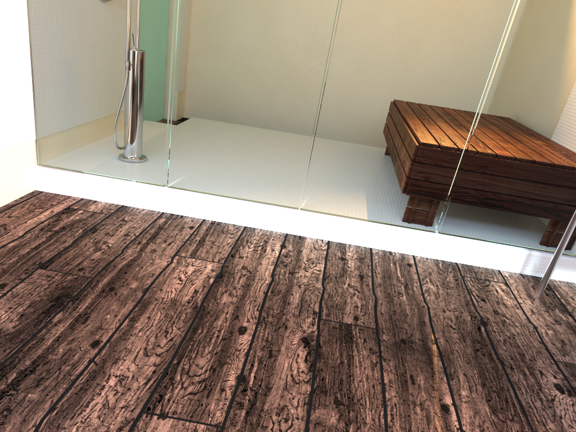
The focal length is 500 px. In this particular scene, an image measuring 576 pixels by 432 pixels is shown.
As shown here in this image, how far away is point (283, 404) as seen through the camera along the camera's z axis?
1397 mm

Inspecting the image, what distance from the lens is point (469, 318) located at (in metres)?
1.98

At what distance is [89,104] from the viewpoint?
7.77ft

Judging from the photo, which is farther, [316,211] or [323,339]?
[316,211]

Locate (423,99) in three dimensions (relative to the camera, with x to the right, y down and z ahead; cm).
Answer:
(59, -60, 218)

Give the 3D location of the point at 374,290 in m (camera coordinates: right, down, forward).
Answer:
(0.36, 0.23, 2.08)

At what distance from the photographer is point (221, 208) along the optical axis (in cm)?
248

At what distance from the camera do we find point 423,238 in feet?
7.97

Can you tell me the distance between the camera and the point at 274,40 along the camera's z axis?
216 centimetres

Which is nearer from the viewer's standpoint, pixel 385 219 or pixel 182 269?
pixel 182 269

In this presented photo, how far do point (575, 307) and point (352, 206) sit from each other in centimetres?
108

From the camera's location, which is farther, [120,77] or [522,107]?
[120,77]

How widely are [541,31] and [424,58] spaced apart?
1.53 feet

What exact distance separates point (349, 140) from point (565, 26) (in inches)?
38.2

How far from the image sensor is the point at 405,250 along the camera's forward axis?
97.2 inches

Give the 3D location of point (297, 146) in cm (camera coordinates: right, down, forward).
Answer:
(5, -42, 233)

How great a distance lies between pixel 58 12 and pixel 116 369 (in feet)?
5.50

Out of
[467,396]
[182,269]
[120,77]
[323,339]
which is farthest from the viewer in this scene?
[120,77]

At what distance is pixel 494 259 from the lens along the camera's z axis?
2436mm

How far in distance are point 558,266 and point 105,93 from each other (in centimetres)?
232

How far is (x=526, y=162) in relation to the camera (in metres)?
2.24

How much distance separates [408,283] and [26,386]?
4.95 feet

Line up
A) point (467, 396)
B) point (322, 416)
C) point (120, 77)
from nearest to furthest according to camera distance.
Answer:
point (322, 416) < point (467, 396) < point (120, 77)
